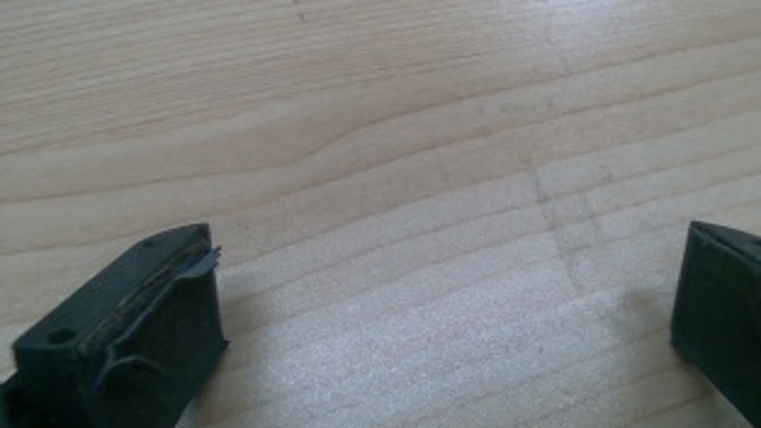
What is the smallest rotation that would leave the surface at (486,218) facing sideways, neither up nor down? 90 deg
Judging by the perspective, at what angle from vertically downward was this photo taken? 28 deg
